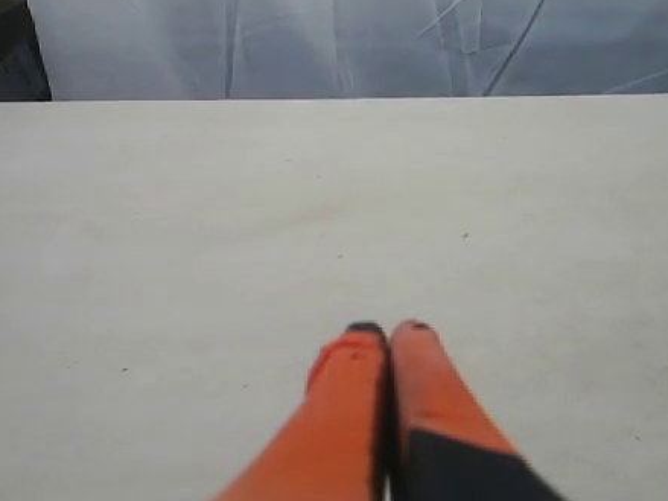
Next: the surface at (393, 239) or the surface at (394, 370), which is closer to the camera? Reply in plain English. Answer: Weighing the surface at (393, 239) against the surface at (394, 370) for camera distance, the nearer is the surface at (394, 370).
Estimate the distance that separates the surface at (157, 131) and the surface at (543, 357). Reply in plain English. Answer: Straight-line distance, the surface at (157, 131) to the surface at (543, 357): 384 mm.
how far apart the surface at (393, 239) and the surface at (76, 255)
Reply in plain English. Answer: The distance of the surface at (393, 239) from the surface at (76, 255) is about 200 mm.
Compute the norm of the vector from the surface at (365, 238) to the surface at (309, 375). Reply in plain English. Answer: In the real scene, the surface at (365, 238) and the surface at (309, 375) are separated by 128 mm, point to point.
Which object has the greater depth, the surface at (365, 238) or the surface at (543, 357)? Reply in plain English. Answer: Comparing how far the surface at (365, 238) and the surface at (543, 357) are from the camera, the farther is the surface at (365, 238).
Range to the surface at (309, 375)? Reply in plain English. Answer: The surface at (309, 375) has a depth from the camera of 391 mm.
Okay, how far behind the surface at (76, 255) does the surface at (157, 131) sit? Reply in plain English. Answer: Relative to the surface at (76, 255), the surface at (157, 131) is further back by 147 mm.
